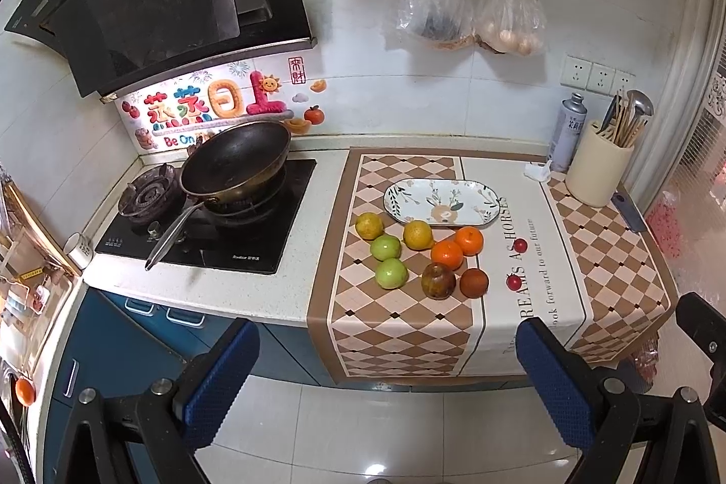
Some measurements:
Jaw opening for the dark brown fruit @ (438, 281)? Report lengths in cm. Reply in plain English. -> The true width of the dark brown fruit @ (438, 281) is 6.7 cm.
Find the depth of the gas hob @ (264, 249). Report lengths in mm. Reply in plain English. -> The gas hob @ (264, 249) has a depth from the camera of 673 mm.
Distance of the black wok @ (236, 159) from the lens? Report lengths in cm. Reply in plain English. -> Along the camera's viewing axis, the black wok @ (236, 159) is 79.3 cm out.
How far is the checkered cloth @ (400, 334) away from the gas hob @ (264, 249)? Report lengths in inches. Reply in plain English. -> The 3D distance between the checkered cloth @ (400, 334) and the gas hob @ (264, 249) comes to 14.2 in.
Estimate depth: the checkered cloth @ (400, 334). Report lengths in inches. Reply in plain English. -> The depth of the checkered cloth @ (400, 334) is 22.1 in.
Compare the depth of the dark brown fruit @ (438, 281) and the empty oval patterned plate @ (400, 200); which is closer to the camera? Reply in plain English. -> When the dark brown fruit @ (438, 281) and the empty oval patterned plate @ (400, 200) are compared by distance to the camera, the closer is the dark brown fruit.
